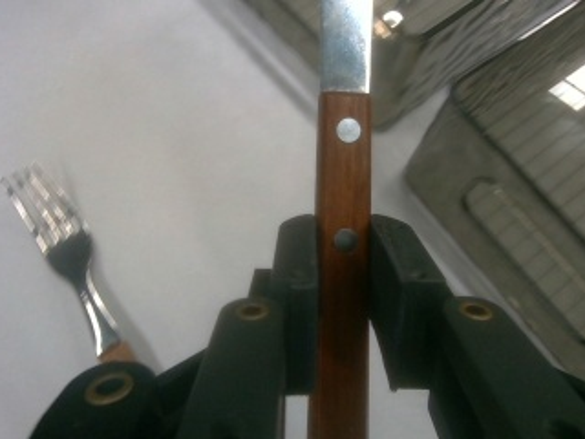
How far does the camera sit from the spot at <24, 368>?
A) 9.2 centimetres
B) 19.2 centimetres
B
which is nearer, the knife handle at <342, 227> or the spot at <244, 321>
A) the spot at <244, 321>
B) the knife handle at <342, 227>
A
how far away is the spot at <340, 308> from the camera in this shot
A) 15.5 centimetres
B) 4.8 centimetres
C) 8.7 centimetres
D) 2.7 centimetres
C
How much distance separates the camera from the spot at <262, 300>?
A) 1.5 centimetres
B) 3.2 centimetres
C) 6.9 centimetres
C
